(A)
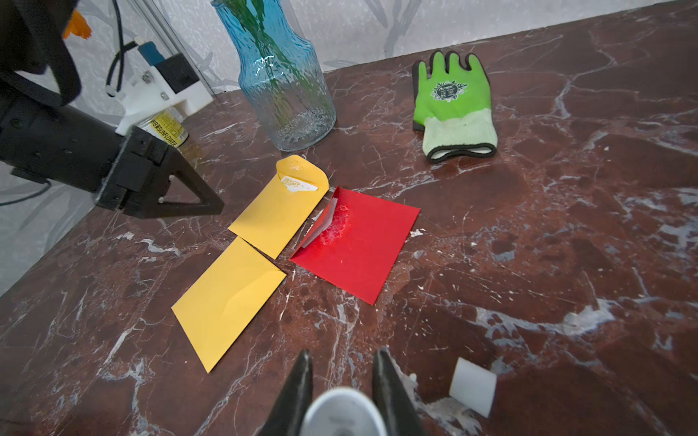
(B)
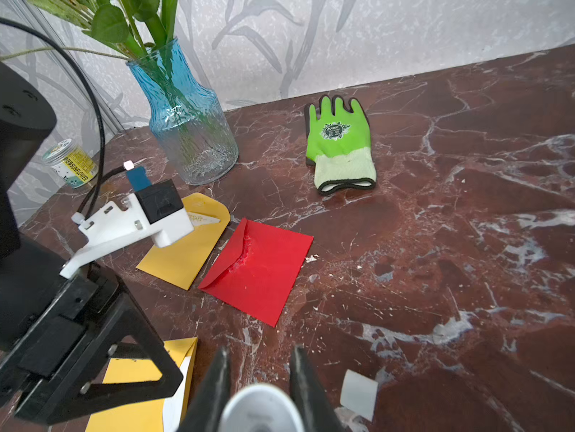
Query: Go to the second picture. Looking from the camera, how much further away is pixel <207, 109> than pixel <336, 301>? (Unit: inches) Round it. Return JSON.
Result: {"estimate_in": 5}
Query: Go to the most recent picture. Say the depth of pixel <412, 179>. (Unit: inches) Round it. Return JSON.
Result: {"estimate_in": 13}
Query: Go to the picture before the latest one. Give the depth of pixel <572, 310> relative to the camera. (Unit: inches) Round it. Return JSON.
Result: {"estimate_in": 7}
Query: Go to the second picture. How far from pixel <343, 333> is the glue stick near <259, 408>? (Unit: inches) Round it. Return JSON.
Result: {"estimate_in": 7}
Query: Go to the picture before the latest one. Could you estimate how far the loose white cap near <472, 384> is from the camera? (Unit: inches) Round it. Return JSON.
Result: {"estimate_in": 6}
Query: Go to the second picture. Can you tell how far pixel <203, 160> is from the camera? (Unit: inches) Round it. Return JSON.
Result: {"estimate_in": 16}
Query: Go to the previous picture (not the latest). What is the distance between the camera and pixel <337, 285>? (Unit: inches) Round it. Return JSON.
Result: {"estimate_in": 10}
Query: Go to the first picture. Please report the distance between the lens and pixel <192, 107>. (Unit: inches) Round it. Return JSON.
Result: {"estimate_in": 10}
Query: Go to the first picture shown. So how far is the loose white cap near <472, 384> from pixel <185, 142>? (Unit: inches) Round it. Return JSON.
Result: {"estimate_in": 28}
